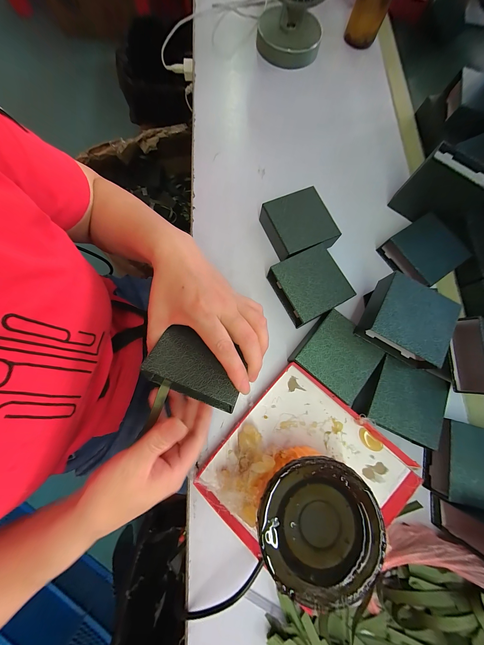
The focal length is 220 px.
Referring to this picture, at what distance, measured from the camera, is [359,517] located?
0.208 m

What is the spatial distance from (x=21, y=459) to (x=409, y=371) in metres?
0.416

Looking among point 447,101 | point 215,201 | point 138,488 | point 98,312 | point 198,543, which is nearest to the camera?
point 138,488

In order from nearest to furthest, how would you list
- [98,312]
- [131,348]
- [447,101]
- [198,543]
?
[98,312] < [198,543] < [131,348] < [447,101]

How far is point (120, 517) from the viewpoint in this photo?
179mm

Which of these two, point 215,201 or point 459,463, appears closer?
point 459,463

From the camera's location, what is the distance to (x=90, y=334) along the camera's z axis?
22.4 centimetres

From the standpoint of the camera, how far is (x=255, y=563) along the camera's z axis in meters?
0.247

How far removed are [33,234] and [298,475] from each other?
1.047 feet

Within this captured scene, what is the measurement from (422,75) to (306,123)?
1.180ft

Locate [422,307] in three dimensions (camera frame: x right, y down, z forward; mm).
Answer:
(224, -19, 269)

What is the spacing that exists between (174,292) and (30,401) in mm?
147

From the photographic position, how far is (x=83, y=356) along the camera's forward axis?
0.219m

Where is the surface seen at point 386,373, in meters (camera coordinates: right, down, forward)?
(0.189, 0.067, 0.284)

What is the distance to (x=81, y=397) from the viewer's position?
22.1cm

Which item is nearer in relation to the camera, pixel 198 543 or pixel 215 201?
pixel 198 543

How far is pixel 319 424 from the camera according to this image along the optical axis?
290 mm

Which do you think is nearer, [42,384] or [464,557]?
[42,384]

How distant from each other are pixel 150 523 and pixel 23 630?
1.659 ft

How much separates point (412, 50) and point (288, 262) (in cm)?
65.2

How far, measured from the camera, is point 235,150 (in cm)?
49.9

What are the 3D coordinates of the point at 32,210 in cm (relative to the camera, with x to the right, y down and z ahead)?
(-17.5, -9.4, 18.2)

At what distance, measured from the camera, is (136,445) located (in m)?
0.189
